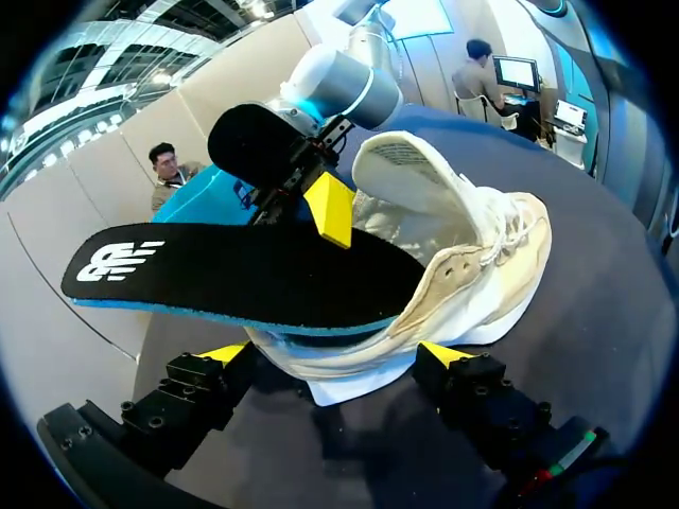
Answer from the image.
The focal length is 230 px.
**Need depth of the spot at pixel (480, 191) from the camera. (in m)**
About 0.139m.

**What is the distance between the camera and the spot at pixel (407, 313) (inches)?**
About 4.1in.

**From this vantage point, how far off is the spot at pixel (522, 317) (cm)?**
About 14.5cm.

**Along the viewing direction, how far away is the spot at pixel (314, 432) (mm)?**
About 150mm.

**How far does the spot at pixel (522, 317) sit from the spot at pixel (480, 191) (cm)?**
About 11.9cm.

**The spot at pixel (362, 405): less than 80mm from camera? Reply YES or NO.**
NO.

